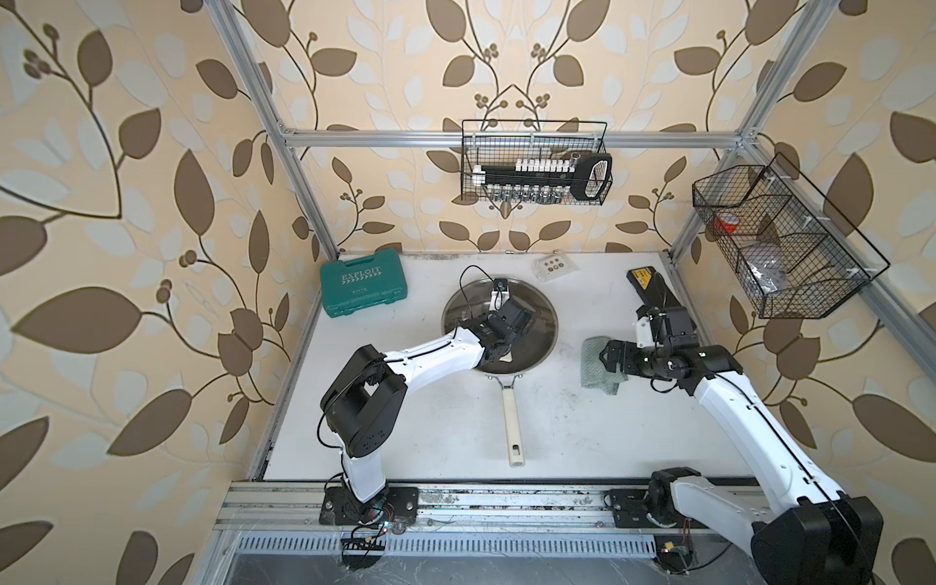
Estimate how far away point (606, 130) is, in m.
0.895
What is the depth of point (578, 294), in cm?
113.1
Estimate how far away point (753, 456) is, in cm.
45.7
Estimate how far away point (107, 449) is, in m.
0.526
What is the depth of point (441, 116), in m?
0.908
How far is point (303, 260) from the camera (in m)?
1.115
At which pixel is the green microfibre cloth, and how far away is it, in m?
(594, 373), 0.928 m
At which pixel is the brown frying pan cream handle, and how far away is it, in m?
(517, 459), 0.702 m
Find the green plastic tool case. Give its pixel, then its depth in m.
(353, 283), 1.085 m
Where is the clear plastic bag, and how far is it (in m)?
(770, 273), 0.739 m
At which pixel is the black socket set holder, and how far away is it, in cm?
(587, 176), 85.0 cm
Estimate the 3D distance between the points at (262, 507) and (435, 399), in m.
0.422
